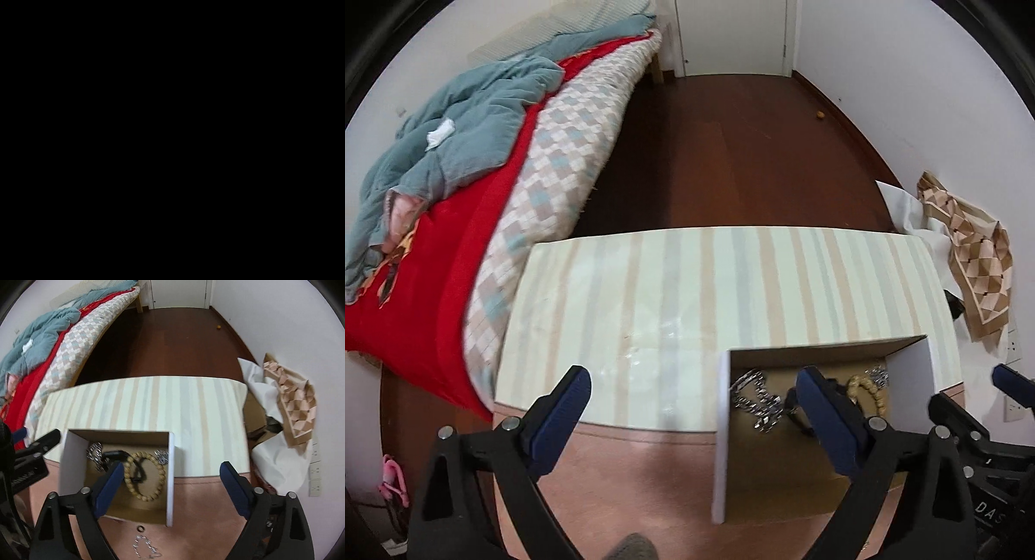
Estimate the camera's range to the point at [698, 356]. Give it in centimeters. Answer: 23.8
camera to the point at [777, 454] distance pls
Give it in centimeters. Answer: 19.2
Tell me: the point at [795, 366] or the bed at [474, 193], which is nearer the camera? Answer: point at [795, 366]
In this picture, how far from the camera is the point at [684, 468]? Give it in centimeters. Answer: 19.5
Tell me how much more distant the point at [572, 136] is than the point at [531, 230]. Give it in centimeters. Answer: 10.2
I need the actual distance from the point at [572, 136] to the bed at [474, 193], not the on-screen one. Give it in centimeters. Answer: 21.9
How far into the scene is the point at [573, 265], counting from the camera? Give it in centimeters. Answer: 29.3
